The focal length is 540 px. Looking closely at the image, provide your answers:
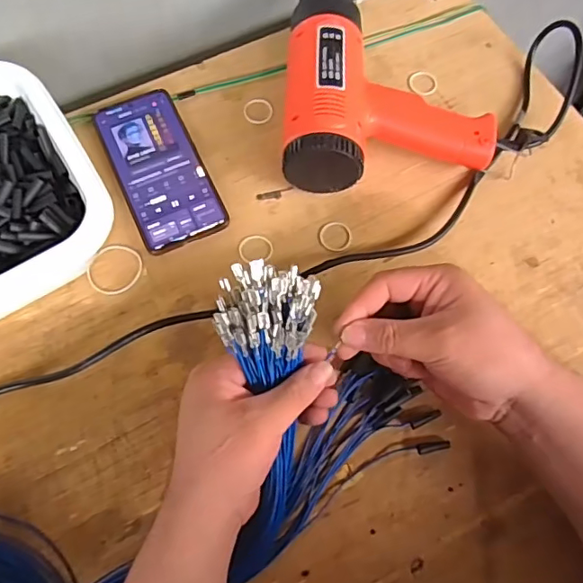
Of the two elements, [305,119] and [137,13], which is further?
[137,13]

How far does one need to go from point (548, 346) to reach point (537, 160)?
18.6 cm

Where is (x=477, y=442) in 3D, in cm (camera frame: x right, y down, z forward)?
(14.3, 11.6, 41.5)

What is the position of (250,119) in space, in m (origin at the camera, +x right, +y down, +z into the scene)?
(-0.041, -0.171, 0.535)

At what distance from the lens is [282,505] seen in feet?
1.220

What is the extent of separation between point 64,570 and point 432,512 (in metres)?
0.267

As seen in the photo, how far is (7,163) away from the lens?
0.431 m

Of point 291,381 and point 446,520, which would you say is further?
point 446,520

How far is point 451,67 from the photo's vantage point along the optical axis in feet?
1.871

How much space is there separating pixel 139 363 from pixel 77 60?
0.329 m

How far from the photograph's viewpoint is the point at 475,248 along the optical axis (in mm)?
482

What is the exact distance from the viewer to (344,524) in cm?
39.5

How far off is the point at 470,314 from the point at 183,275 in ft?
0.802

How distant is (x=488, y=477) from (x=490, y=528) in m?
0.036

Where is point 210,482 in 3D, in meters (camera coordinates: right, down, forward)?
(-0.048, 0.115, 0.324)

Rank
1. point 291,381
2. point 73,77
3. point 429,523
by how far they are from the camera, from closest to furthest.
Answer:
1. point 291,381
2. point 429,523
3. point 73,77

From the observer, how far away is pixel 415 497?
1.315 feet

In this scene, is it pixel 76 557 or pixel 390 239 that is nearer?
pixel 76 557

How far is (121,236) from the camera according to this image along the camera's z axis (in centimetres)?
48.1

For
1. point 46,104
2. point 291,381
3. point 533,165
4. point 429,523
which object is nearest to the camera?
point 291,381

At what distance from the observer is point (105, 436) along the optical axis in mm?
418

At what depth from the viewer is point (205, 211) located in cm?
48.4

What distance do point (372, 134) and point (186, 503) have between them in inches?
13.51
